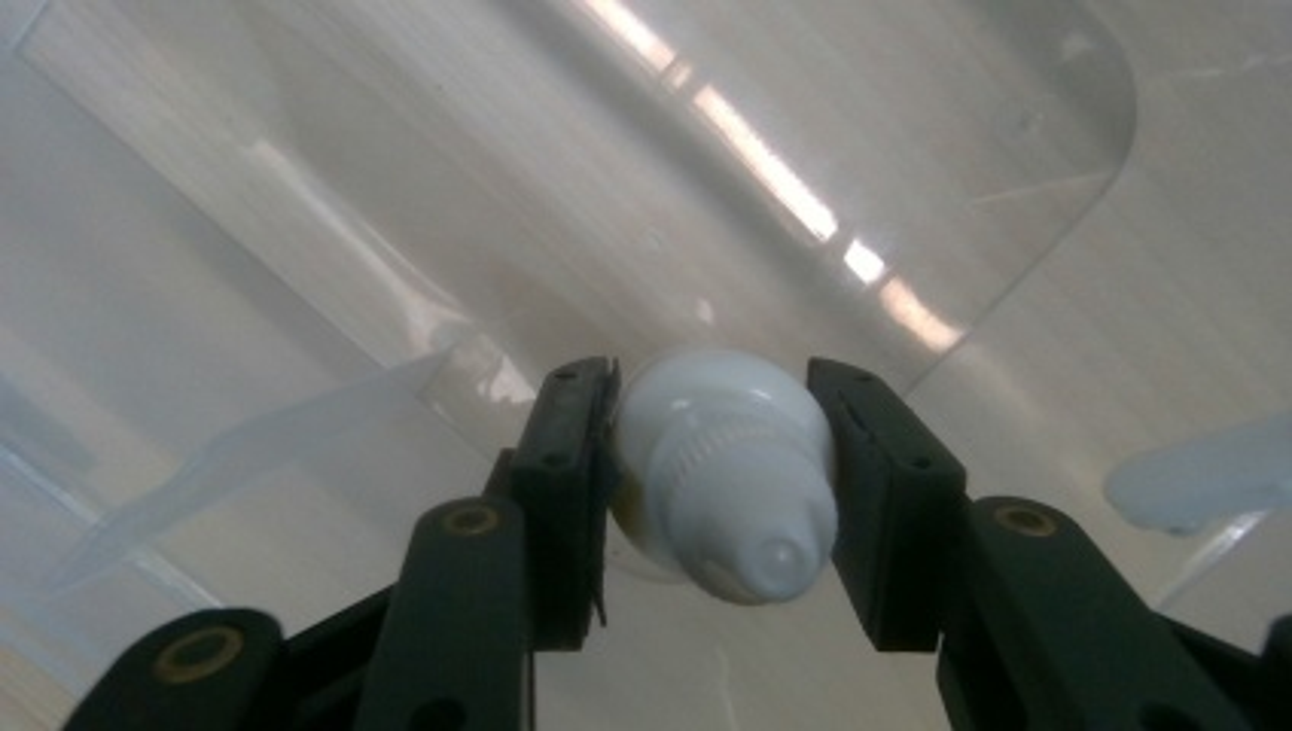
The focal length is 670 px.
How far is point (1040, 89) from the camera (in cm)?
15.9
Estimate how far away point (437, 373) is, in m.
0.17
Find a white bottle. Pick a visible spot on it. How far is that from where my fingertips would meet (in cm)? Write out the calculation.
Where the fingertips would meet: at (697, 403), depth ≈ 11.2 cm
White bottle: at (723, 446), depth ≈ 7.5 cm
Forward = object depth - fingertip depth = 7.5 - 11.2 = -3.7 cm
Right of the fingertips ≈ 0.0 cm
Down from the fingertips ≈ 0.3 cm
Total distance = √(forward² + right² + down²) = √((-3.7)² + 0.0² + 0.3²) = 3.7 cm
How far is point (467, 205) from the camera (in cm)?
16.5
